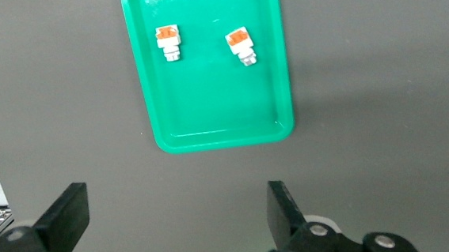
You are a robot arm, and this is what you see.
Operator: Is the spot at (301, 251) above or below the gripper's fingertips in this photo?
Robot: Below.
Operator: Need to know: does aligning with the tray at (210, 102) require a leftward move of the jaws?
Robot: no
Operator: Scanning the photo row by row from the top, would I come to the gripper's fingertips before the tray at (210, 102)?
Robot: No.
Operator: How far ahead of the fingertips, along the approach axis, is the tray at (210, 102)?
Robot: 0.430 m forward.
